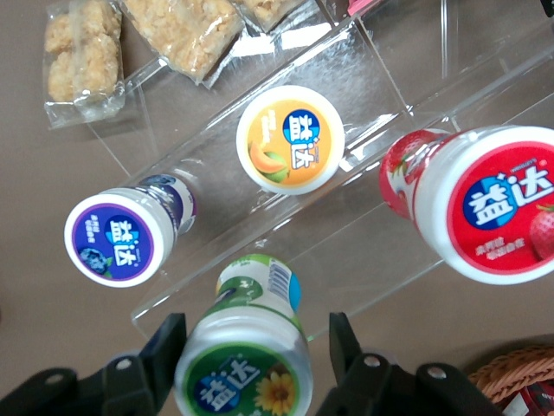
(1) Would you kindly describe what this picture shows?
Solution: Four small containers with orange, purple, red and green labels sit on and around a clear divided tray, with wrapped snacks at the top left and black gripper fingers at the bottom.
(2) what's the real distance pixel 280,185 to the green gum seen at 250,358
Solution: 84 millimetres
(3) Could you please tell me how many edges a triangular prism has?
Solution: Nine edges
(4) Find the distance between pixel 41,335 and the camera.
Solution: 394 millimetres
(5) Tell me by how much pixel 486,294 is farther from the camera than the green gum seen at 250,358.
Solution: 243 millimetres
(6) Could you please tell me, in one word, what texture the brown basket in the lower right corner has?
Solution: Woven
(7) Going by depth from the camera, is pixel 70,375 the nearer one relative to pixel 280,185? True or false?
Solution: true
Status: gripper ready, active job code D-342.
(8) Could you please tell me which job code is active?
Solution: Job code D-342
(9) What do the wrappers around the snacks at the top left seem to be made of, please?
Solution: They seem to be made of clear plastic film.
